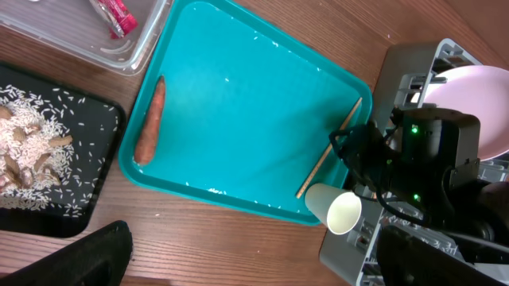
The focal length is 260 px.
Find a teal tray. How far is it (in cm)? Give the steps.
Location: (262, 96)
Edges: (216, 204), (281, 32)
Size in pixels = sqrt((281 - 216)^2 + (204 - 32)^2) = 184 px
Actual size ≈ 30.3 cm
Distance from the camera = focal length * actual size / size in pixels = 260 * 30.3 / 184 = 42.8 cm
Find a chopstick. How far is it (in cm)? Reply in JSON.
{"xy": [303, 189], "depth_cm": 50.3}
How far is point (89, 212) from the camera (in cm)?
36.0
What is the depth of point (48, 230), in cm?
33.9
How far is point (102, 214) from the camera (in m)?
0.374
